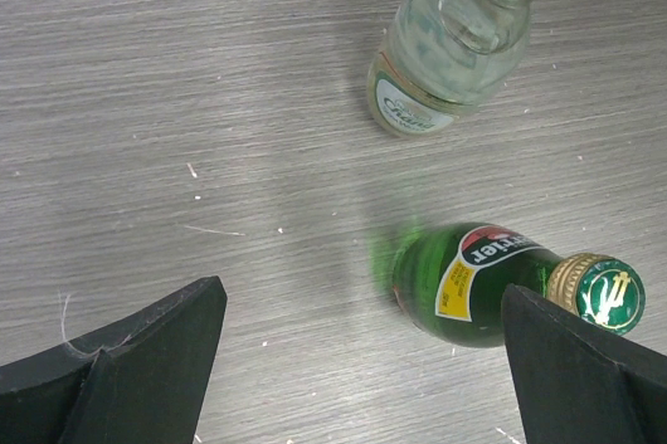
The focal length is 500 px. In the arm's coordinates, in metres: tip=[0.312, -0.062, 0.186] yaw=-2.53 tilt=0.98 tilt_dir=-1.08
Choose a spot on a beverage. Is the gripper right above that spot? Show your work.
Beverage: at (457, 37)
Going straight down, the gripper lands at: (316, 283)
Error right in the image ≈ 0.045 m
Error up in the image ≈ 0.103 m
Image right, in the arm's axes = (cos(yaw), sin(yaw)) = (cos(-2.53), sin(-2.53)) = (-0.819, -0.574)
Image up, in the arm's axes = (-sin(yaw), cos(yaw)) = (0.574, -0.819)
Move = error right × image right + error up × image up = 0.045 × (-0.819, -0.574) + 0.103 × (0.574, -0.819) = (0.022, -0.110) m
New position = tip + move = (0.312, -0.062) + (0.022, -0.110) = (0.334, -0.172) m
Distance to move = √(0.022² + (-0.110)²) = 0.112 m
Lined up (within 0.02 m)? 0.112 ≥ 0.02, so no
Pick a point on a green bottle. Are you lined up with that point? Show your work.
Green bottle: at (453, 269)
Going straight down, the gripper lands at: (316, 283)
Error right in the image ≈ 0.055 m
Error up in the image ≈ 0.008 m
Image right, in the arm's axes = (cos(yaw), sin(yaw)) = (cos(-2.53), sin(-2.53)) = (-0.819, -0.574)
Image up, in the arm's axes = (-sin(yaw), cos(yaw)) = (0.574, -0.819)
Move = error right × image right + error up × image up = 0.055 × (-0.819, -0.574) + 0.008 × (0.574, -0.819) = (-0.040, -0.038) m
New position = tip + move = (0.312, -0.062) + (-0.040, -0.038) = (0.272, -0.100) m
Distance to move = √((-0.040)² + (-0.038)²) = 0.055 m
Lined up (within 0.02 m)? 0.055 ≥ 0.02, so no
